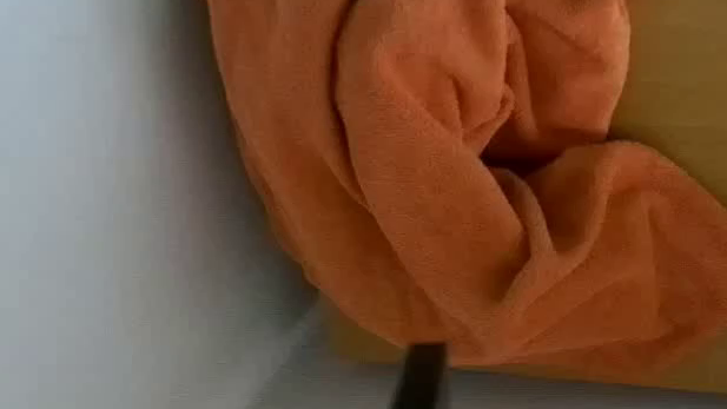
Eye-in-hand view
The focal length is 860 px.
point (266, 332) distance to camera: 0.755 metres
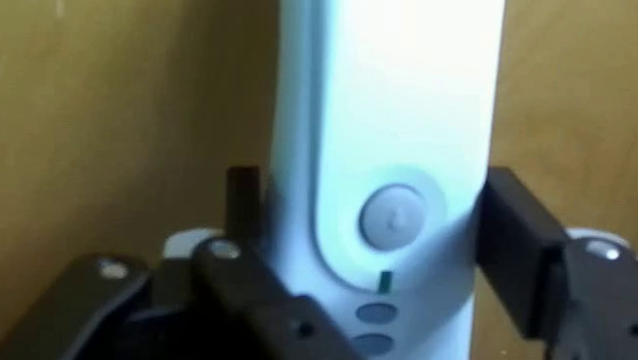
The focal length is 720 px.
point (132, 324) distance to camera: 0.110 metres
